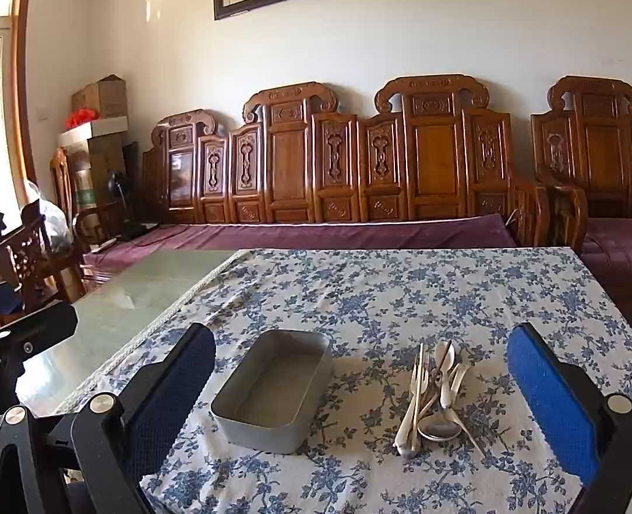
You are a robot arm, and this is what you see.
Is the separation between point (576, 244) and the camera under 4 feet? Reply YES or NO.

YES.

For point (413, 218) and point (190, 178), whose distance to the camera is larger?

Point (190, 178).

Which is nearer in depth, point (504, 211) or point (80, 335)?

Point (80, 335).

